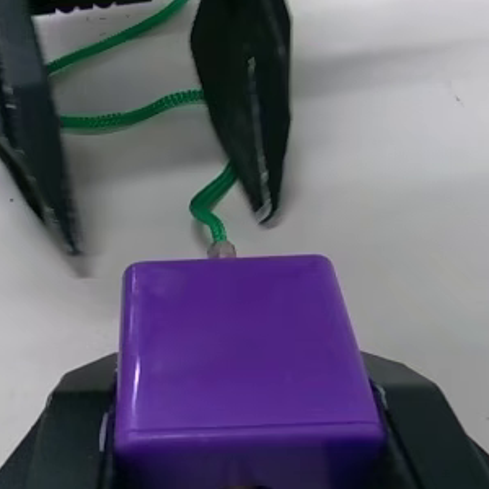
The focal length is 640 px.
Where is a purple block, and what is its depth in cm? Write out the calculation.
Location: (246, 390)
Edge pixels: (118, 410), (372, 400)
Size in the image = √((372 - 118)² + (410 - 400)²) = 254 px
Physical size ≈ 2.9 cm
Distance = focal length · physical size / size in the image = 640 · 2.9 / 254 = 7.3 cm
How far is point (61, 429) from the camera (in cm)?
7.2
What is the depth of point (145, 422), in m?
0.071
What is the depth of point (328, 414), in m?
0.070
